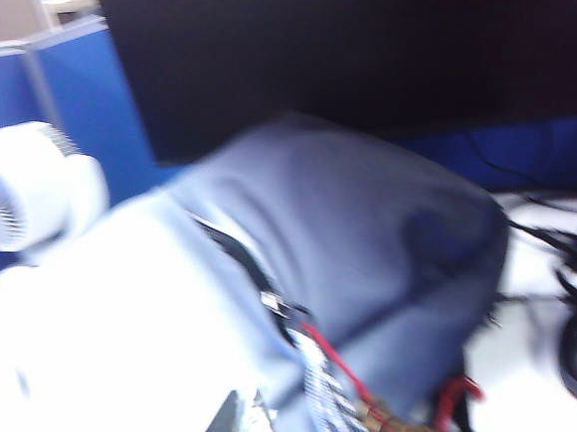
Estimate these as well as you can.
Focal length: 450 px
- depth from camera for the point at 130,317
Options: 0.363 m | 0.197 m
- 0.363 m
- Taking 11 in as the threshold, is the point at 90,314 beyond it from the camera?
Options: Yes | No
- Yes
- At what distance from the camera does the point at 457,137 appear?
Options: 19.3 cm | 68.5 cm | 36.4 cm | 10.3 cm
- 68.5 cm
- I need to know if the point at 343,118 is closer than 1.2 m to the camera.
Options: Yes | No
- Yes
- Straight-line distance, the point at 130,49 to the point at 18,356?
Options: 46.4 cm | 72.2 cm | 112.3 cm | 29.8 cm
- 46.4 cm
